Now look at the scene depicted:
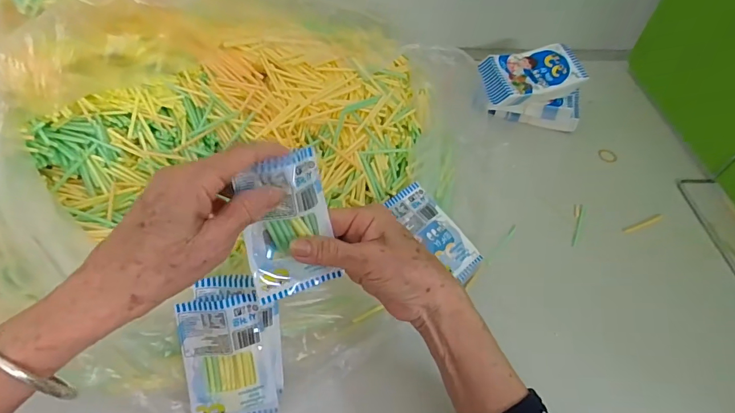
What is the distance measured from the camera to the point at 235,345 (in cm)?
32.4

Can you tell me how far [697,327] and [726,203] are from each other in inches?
5.85

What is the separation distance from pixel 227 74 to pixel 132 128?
0.121 m

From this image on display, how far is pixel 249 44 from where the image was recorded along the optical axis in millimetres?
494

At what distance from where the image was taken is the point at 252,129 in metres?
0.472

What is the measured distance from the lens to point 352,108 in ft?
1.577

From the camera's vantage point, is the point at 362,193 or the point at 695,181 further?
the point at 695,181

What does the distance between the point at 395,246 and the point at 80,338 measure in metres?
0.188

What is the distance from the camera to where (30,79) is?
1.129 feet

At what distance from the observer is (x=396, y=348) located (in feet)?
1.207

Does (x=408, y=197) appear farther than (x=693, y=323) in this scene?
No

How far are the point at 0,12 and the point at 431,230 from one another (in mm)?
461

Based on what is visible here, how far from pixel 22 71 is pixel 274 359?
12.12 inches

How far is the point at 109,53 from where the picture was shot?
0.398 m

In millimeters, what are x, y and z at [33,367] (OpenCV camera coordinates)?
(-157, 76, 197)

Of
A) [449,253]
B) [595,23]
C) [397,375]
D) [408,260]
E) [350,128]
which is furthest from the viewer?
[595,23]

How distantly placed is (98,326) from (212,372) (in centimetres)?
14.2

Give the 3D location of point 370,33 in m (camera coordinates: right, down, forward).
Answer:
(0.004, -0.240, 0.579)

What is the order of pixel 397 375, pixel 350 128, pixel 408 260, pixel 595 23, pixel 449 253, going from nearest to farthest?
pixel 408 260
pixel 397 375
pixel 449 253
pixel 350 128
pixel 595 23

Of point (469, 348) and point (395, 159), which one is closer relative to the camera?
point (469, 348)

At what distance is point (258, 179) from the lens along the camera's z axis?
0.933 ft

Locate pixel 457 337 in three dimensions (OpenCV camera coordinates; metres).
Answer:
(0.063, 0.092, 0.293)

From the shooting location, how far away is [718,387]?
0.474m
